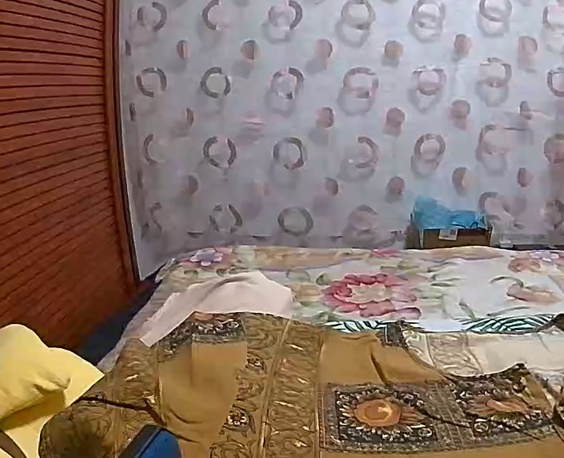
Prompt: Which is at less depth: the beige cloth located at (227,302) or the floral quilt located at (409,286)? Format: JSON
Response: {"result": "beige cloth"}

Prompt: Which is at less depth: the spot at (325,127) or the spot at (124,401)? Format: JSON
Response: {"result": "spot at (124,401)"}

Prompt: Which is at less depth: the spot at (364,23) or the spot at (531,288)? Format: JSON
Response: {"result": "spot at (531,288)"}

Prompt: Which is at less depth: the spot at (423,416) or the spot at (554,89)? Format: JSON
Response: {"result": "spot at (423,416)"}

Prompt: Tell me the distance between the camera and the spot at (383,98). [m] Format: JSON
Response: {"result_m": 2.08}

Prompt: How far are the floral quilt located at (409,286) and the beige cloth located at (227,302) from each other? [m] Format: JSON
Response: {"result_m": 0.90}

